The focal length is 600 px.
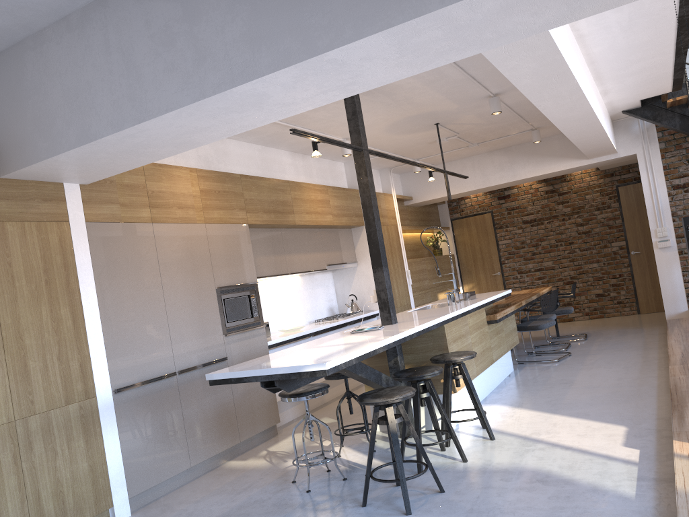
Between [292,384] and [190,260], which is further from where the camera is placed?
[190,260]

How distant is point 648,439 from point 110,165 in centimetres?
379

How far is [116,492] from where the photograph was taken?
12.8ft

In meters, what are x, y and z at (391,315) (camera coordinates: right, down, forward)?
(0.38, 0.38, 4.74)

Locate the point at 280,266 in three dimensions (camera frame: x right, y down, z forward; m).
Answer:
(-0.68, -0.01, 6.34)

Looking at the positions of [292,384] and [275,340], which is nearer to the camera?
[292,384]

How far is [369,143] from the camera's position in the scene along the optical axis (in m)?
7.01

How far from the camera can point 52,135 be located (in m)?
3.30

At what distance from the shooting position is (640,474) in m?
3.26

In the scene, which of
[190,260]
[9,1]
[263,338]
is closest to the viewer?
[9,1]

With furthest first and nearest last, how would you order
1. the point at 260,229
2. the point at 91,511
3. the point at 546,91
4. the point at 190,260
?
the point at 260,229, the point at 190,260, the point at 546,91, the point at 91,511

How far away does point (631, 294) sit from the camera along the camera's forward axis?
31.9 ft

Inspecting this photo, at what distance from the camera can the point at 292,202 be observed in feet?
20.9

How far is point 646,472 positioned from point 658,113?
5.64 m

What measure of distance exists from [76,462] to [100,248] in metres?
1.41

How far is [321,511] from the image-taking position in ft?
11.4

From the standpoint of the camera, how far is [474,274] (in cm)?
1091

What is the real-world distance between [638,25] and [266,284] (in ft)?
14.2

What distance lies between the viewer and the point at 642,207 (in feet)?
31.4

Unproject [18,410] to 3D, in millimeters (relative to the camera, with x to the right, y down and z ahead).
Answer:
(-1874, 820, 3430)

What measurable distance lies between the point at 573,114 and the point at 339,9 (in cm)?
348

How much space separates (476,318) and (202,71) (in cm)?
361

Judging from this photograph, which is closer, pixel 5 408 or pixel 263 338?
pixel 5 408
